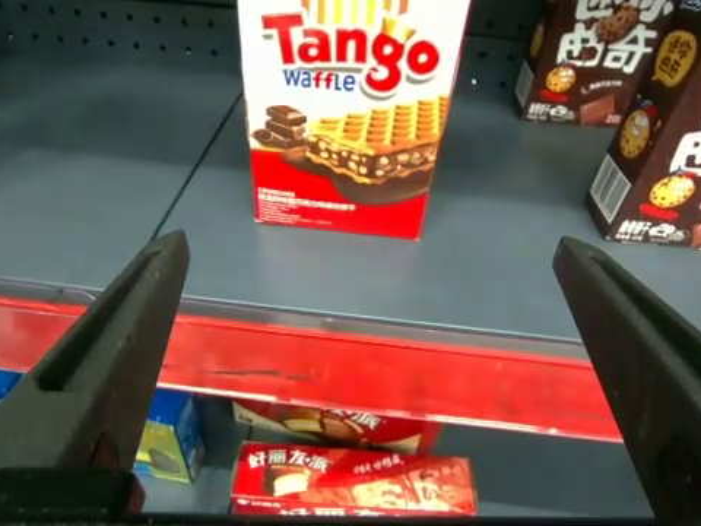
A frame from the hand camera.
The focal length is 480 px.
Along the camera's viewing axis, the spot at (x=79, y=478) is 5.8cm out.
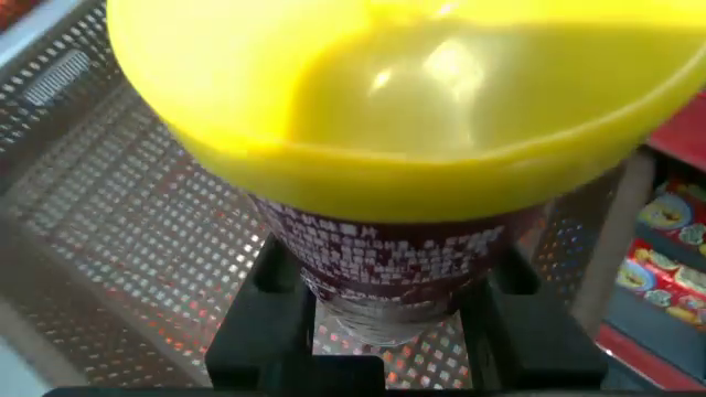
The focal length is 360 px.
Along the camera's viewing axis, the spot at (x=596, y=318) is 21.3cm out.
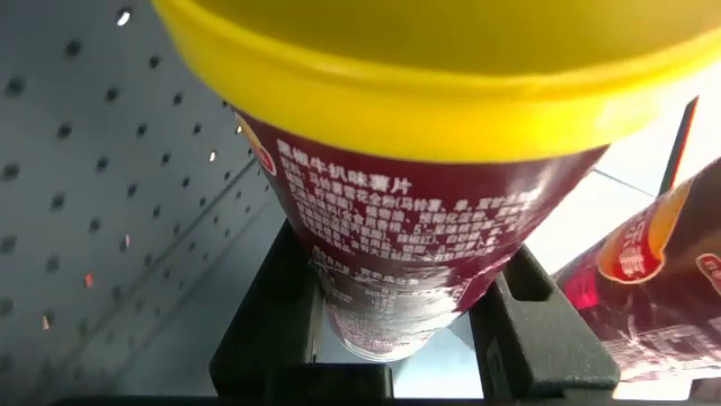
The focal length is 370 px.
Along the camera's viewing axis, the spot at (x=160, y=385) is 26.6cm out.
